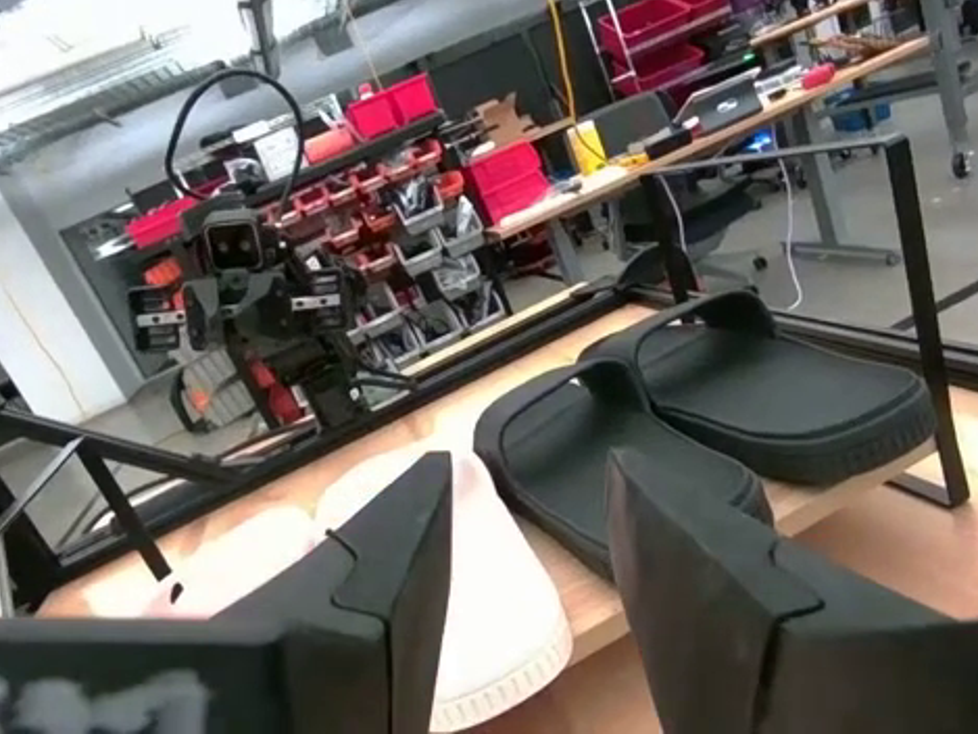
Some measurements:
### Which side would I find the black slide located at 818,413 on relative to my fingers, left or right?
right

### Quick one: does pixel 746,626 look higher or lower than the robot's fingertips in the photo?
lower

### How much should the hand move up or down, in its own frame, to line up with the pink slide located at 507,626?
down 128 millimeters

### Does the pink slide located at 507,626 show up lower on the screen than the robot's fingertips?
yes

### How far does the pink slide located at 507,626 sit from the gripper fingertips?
about 169 millimeters

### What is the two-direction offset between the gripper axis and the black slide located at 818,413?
right 155 millimeters / down 77 millimeters

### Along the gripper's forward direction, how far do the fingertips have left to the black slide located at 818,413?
about 190 millimeters

